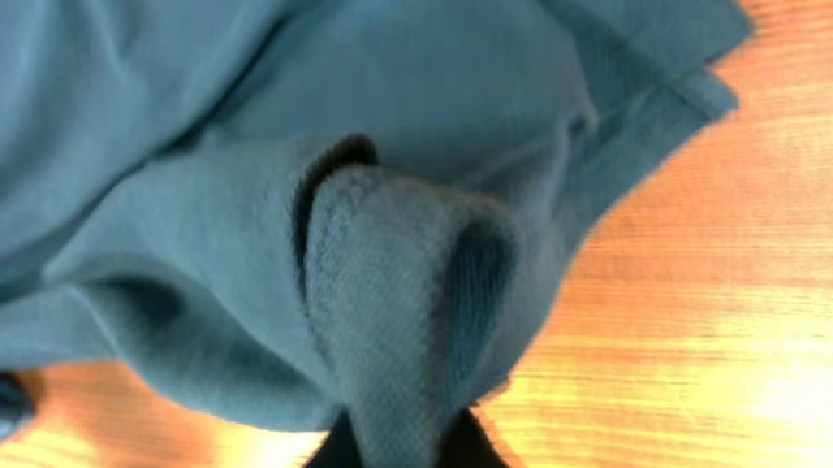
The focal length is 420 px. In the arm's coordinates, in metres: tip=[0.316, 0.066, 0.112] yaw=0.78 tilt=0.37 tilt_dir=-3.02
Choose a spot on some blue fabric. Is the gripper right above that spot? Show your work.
Blue fabric: at (525, 96)
Going straight down, the gripper lands at: (485, 255)
Offset right in the image ≈ 0.014 m
Offset up in the image ≈ 0.074 m
Image right, in the arm's axes = (cos(yaw), sin(yaw)) = (cos(0.78), sin(0.78)) = (0.711, 0.703)
Image up, in the arm's axes = (-sin(yaw), cos(yaw)) = (-0.703, 0.711)
Move = offset right · image right + offset up · image up = 0.014 · (0.711, 0.703) + 0.074 · (-0.703, 0.711) = (-0.042, 0.062) m
New position = tip + move = (0.316, 0.066) + (-0.042, 0.062) = (0.274, 0.128) m
Distance to move = √((-0.042)² + 0.062²) = 0.075 m
Lined up (within 0.02 m)? 0.075 ≥ 0.02, so no
